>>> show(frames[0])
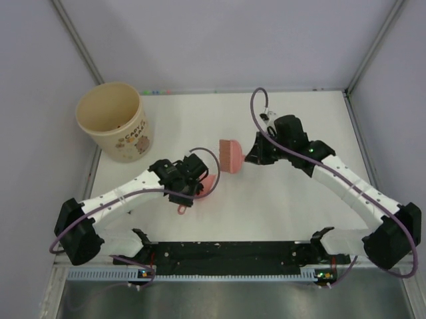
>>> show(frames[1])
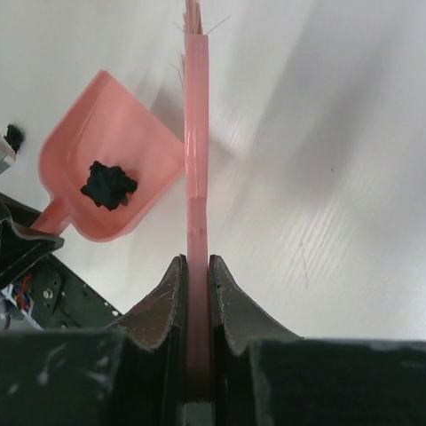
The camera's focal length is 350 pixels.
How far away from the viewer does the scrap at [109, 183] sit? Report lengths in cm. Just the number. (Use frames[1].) 33.4
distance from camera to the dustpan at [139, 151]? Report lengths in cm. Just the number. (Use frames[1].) 33.2
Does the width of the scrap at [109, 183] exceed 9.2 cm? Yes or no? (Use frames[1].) no
